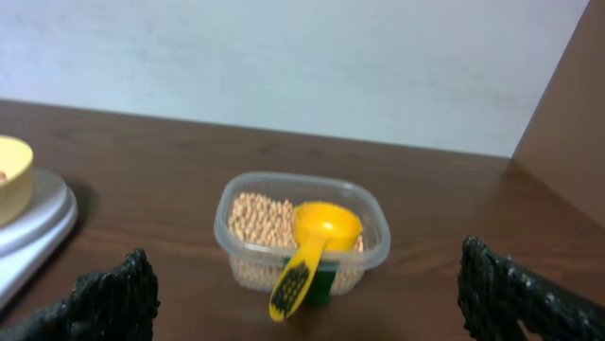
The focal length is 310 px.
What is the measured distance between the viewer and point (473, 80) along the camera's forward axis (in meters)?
0.611

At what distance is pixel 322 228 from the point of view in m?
0.299

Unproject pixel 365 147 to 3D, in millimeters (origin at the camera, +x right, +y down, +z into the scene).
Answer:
(134, -44, 625)

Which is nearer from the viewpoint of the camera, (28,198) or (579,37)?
(28,198)

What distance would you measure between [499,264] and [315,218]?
0.777ft

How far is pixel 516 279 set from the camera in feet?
0.229

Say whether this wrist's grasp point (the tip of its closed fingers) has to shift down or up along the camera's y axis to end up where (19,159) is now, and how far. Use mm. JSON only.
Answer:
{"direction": "up", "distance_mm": 44}

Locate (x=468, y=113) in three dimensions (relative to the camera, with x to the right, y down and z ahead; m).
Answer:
(0.357, -0.117, 0.645)

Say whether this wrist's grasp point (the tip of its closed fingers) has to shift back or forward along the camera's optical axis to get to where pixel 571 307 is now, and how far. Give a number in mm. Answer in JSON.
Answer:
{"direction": "back", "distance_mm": 37}

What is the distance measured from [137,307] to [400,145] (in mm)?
642

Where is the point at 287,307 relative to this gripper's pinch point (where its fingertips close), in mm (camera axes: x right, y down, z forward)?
(-7, 50, 93)

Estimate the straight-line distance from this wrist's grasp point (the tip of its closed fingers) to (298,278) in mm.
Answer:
123

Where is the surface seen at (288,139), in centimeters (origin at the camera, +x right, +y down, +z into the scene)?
(-2.1, -5.7, 59.9)

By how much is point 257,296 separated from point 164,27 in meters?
0.466

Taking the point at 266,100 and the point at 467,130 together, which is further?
the point at 467,130

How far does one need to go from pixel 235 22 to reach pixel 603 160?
2.193 feet

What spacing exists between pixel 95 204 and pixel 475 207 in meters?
0.540

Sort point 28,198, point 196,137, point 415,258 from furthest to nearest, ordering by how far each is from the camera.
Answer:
point 196,137
point 415,258
point 28,198

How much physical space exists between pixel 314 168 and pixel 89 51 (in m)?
0.438

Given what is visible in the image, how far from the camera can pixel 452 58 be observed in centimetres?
58.5

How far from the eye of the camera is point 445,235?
1.365 feet

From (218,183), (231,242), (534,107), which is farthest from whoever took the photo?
(534,107)

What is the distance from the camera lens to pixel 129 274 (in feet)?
0.281

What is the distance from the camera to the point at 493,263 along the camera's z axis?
3.08 inches

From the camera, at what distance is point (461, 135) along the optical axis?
669 millimetres

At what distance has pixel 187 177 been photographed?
1.432 ft
